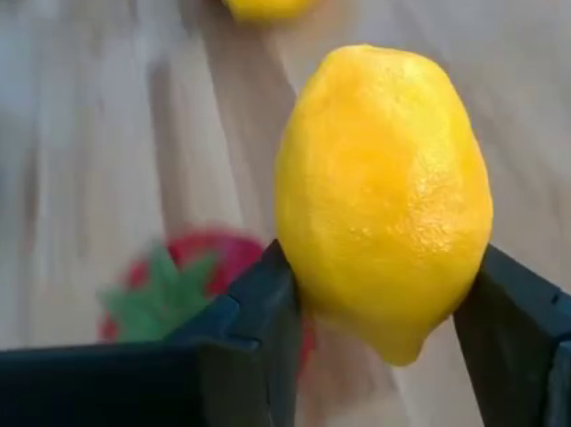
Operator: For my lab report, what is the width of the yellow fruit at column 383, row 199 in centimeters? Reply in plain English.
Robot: The yellow fruit at column 383, row 199 measures 4.3 cm across.
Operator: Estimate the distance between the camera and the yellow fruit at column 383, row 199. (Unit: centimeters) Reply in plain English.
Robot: The camera sees the yellow fruit at column 383, row 199 at a depth of 7.8 cm.
